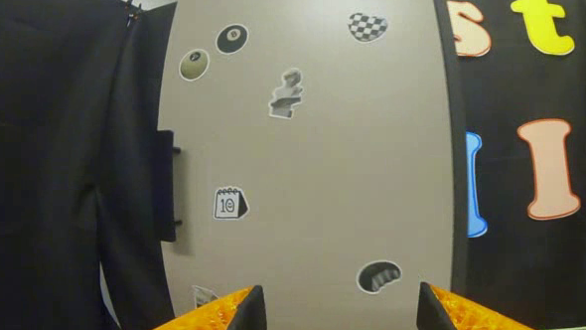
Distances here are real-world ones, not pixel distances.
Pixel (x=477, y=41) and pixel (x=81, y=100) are 125.8 cm apart.
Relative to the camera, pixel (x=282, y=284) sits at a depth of 32.1 cm.
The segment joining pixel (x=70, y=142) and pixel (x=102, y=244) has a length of 39.3 cm.
